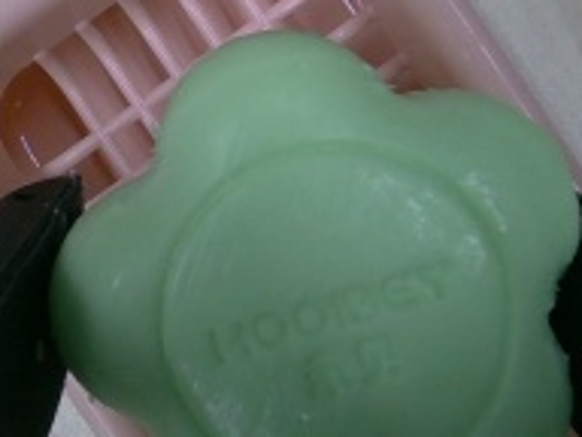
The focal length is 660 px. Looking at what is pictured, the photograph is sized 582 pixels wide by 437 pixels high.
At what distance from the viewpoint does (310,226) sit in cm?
6.8

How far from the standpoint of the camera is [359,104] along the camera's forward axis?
0.228ft

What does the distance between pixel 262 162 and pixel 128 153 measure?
5.7 centimetres

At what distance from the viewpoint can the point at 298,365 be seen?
0.07 m

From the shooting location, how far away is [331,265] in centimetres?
6.9

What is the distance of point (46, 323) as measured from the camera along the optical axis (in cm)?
7.9

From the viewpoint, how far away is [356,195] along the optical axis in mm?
68

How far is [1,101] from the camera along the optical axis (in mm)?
104

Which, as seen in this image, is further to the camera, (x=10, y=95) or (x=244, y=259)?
(x=10, y=95)

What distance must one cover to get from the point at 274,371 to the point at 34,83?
0.218 ft

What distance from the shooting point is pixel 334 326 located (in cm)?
7.0

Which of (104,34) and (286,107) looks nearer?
(286,107)

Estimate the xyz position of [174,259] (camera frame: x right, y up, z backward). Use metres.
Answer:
(-0.012, -0.004, -0.068)

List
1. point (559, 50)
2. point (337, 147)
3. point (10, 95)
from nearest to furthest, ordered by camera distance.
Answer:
point (337, 147), point (10, 95), point (559, 50)

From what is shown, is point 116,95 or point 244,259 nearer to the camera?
point 244,259

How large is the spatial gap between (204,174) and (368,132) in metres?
0.02

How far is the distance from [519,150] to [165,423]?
0.05m

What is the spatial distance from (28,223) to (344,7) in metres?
0.06

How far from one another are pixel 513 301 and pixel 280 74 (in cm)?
3.5

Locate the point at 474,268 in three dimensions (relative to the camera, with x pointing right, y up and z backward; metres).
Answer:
(0.019, -0.005, -0.071)

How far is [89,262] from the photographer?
72 millimetres

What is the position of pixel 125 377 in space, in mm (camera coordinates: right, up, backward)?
(-18, -17, -72)

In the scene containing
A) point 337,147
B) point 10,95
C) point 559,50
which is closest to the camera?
point 337,147
